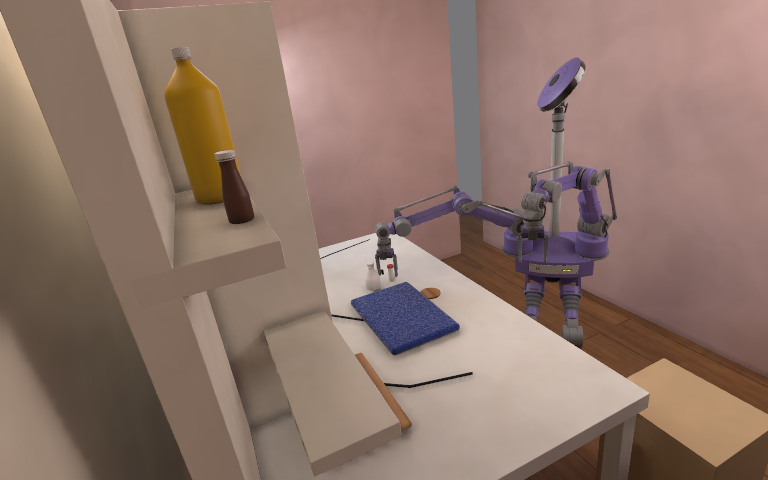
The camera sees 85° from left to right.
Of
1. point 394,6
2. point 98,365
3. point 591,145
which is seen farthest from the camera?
point 394,6

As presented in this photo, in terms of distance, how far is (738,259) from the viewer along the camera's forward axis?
222.7cm

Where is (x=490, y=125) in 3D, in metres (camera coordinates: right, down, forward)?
(0.950, -1.022, 3.766)

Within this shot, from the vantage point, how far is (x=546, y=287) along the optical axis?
11.037 ft

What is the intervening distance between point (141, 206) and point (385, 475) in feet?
3.22

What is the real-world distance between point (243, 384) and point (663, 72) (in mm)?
2611

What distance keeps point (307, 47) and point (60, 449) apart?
9.512ft

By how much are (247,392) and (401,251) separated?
1405 mm

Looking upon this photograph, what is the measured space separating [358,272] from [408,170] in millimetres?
1510

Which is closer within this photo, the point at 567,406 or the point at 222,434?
the point at 222,434

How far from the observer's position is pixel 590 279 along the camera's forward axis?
3181mm

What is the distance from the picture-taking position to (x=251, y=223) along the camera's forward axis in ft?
2.54

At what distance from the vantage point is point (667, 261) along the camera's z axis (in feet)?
8.49

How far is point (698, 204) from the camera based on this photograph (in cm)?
233.8

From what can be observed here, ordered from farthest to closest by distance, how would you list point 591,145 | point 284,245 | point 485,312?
1. point 591,145
2. point 485,312
3. point 284,245

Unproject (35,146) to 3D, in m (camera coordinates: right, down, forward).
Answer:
(-0.718, -0.193, 0.870)

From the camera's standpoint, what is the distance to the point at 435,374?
1529 millimetres

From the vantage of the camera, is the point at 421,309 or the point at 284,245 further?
the point at 421,309

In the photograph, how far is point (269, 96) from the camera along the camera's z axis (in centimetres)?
111.5

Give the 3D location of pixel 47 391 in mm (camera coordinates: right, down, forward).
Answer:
(-506, 228, 635)

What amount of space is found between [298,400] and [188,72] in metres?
0.76

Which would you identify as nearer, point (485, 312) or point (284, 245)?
point (284, 245)

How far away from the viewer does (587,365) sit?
147.9 centimetres
